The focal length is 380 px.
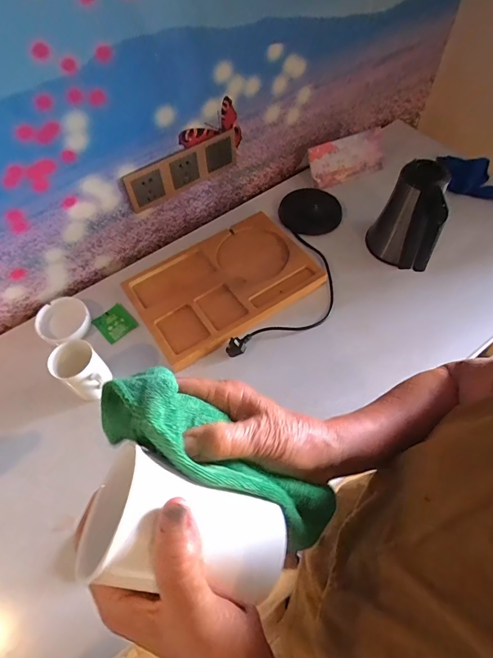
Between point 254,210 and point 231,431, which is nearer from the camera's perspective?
point 231,431

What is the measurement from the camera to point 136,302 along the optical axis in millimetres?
710

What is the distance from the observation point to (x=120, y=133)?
23.33 inches

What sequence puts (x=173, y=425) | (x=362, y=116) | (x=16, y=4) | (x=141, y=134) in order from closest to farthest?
(x=173, y=425) → (x=16, y=4) → (x=141, y=134) → (x=362, y=116)

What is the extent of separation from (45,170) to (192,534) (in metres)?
0.580

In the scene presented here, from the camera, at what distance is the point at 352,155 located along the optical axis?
78.1cm

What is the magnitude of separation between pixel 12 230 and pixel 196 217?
0.344 meters

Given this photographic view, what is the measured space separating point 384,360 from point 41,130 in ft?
2.097

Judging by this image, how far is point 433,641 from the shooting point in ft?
0.643

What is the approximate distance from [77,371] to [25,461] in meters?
0.164

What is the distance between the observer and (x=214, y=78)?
597 mm

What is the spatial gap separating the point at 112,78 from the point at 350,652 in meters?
0.672

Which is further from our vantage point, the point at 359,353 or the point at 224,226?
the point at 224,226

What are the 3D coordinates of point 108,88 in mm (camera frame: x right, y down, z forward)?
(-194, -338, 537)

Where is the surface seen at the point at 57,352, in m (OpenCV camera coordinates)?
(-0.283, 0.036, 0.572)

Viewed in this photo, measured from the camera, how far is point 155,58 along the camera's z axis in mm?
532

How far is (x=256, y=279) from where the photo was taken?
728mm

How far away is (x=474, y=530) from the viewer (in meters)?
0.215

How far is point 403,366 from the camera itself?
66.2 centimetres

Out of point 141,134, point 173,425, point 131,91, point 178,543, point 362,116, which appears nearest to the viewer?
point 178,543

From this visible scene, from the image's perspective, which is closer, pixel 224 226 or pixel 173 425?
pixel 173 425

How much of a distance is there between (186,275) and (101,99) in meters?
0.309

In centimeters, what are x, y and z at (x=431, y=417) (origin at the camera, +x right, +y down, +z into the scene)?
(15.6, 7.4, 32.1)
